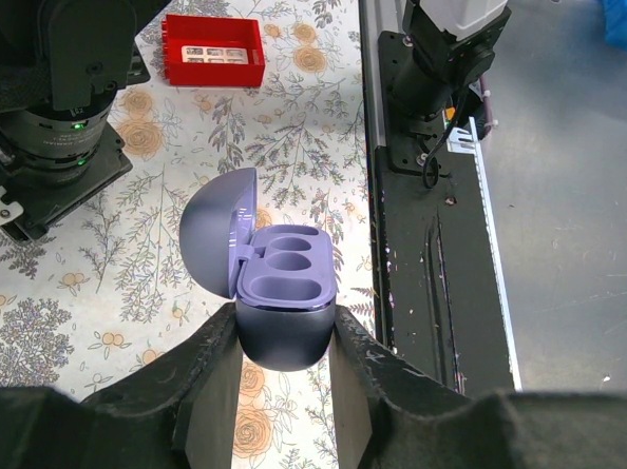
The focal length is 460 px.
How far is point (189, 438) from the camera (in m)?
0.073
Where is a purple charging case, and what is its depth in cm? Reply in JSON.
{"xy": [265, 268], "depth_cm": 12.7}
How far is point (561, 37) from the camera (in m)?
0.640
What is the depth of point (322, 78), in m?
0.517
